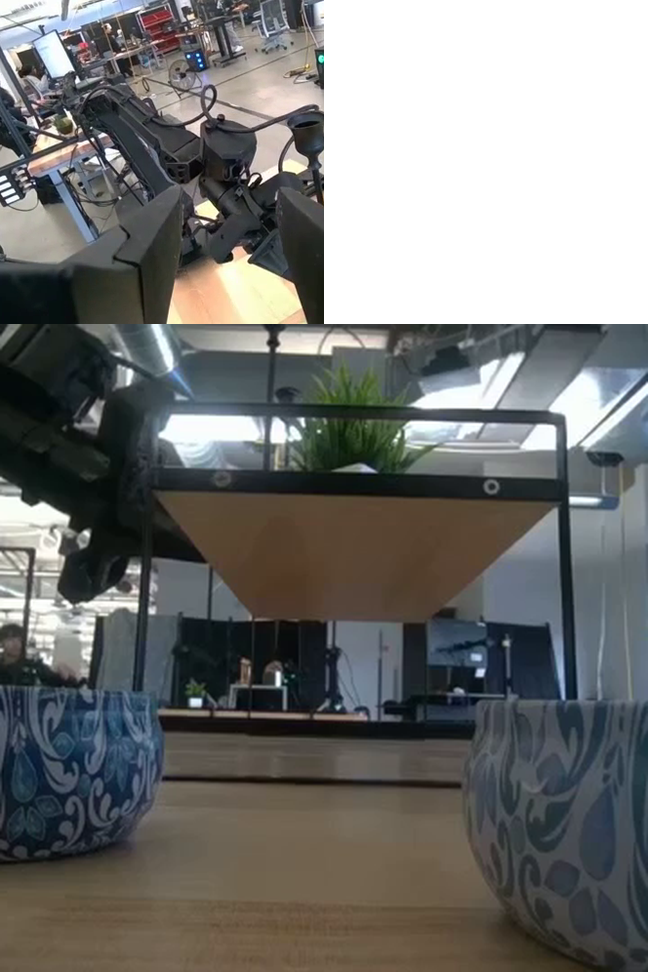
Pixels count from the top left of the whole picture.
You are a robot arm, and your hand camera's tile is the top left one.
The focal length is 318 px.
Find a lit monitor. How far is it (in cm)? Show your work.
Pixel: (51, 51)
Endpoints: (41, 62), (65, 49)
Size in the image = sqrt((65 - 41)^2 + (62 - 49)^2) = 27 px
True size: about 26.8 cm
Distance from the camera = focal length * true size / size in the image = 318 * 26.8 / 27 = 315.6 cm
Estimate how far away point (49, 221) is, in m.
2.686
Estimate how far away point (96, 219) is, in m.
2.184
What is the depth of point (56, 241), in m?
2.365
